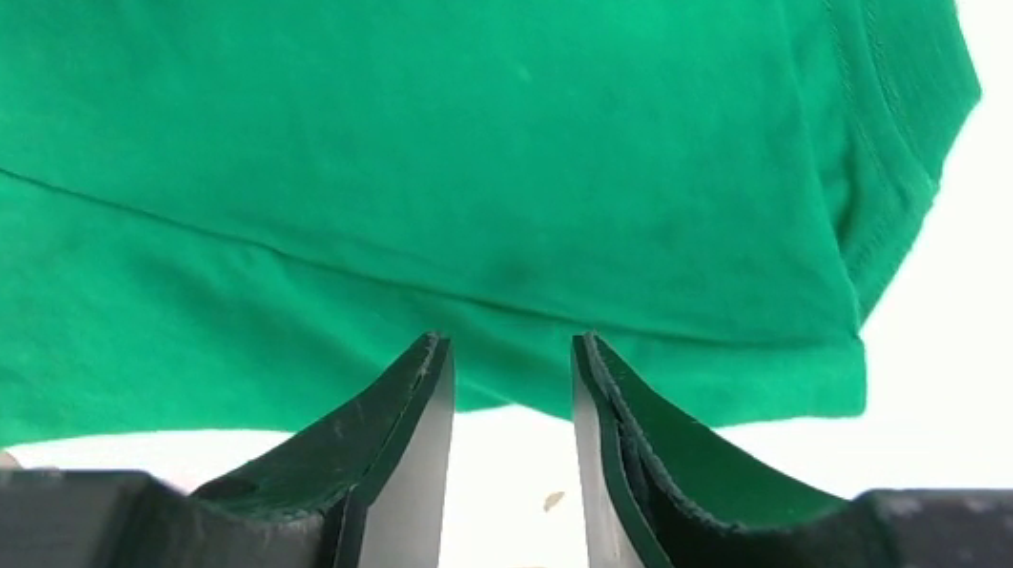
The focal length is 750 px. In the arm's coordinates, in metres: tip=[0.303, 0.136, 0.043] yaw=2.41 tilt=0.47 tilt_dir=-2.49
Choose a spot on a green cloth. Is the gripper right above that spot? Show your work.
Green cloth: pixel (283, 84)
Spot straight below the gripper: (499, 284)
Gap right in the picture ≈ -0.043 m
Gap up in the picture ≈ 0.048 m
Picture right, in the arm's axes = (cos(yaw), sin(yaw)) = (cos(2.41), sin(2.41)) = (-0.744, 0.668)
Picture up, in the arm's axes = (-sin(yaw), cos(yaw)) = (-0.668, -0.744)
Move = gap right × picture right + gap up × picture up = -0.043 × (-0.744, 0.668) + 0.048 × (-0.668, -0.744) = (0.000, -0.064) m
New position = tip + move = (0.303, 0.136) + (0.000, -0.064) = (0.303, 0.072) m
Length of the move = √(0.000² + (-0.064)²) = 0.064 m
Lined up (within 0.02 m)? 0.064 ≥ 0.02, so no
